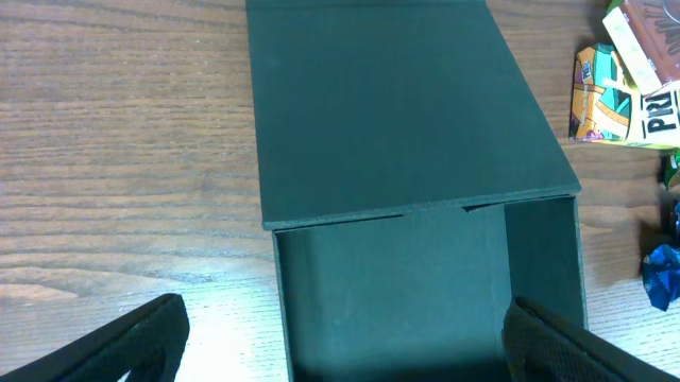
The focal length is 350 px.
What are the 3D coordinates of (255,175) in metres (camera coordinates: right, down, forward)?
(-0.067, -0.012, 0.265)

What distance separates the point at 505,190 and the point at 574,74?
0.184 m

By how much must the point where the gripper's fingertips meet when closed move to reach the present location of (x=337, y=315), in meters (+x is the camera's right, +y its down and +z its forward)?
(-0.004, 0.065, 0.179)

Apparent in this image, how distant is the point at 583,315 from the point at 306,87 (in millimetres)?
236

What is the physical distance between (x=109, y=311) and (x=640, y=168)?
1.536 ft

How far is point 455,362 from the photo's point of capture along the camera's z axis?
290mm

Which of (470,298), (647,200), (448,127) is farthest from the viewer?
(647,200)

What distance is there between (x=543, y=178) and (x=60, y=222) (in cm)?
33.1

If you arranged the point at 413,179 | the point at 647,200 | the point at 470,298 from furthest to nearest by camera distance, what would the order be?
the point at 647,200 > the point at 470,298 > the point at 413,179

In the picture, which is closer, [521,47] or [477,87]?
[477,87]

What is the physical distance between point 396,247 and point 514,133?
123mm

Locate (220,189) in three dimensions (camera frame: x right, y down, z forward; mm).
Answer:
(-93, -2, 261)

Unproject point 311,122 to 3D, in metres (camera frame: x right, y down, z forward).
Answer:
(-0.020, -0.044, 0.221)

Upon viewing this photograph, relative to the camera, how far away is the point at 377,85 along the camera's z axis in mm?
240

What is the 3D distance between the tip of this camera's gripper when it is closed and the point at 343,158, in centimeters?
12.7

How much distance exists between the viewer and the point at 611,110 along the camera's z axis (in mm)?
286

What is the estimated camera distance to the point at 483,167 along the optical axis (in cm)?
21.5

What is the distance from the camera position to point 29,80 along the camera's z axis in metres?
0.240

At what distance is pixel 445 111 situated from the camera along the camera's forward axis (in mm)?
234

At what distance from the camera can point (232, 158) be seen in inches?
10.34

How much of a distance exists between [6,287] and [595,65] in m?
0.481

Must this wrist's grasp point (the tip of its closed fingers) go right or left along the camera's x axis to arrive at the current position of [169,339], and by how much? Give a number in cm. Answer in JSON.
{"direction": "left", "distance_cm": 4.3}

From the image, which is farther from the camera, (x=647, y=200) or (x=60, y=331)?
(x=647, y=200)

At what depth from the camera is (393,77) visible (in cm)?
24.5

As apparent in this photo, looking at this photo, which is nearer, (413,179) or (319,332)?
(413,179)

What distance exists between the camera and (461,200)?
0.667 ft

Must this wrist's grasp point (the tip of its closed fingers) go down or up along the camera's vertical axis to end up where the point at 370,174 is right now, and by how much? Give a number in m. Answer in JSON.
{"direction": "up", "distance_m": 0.044}
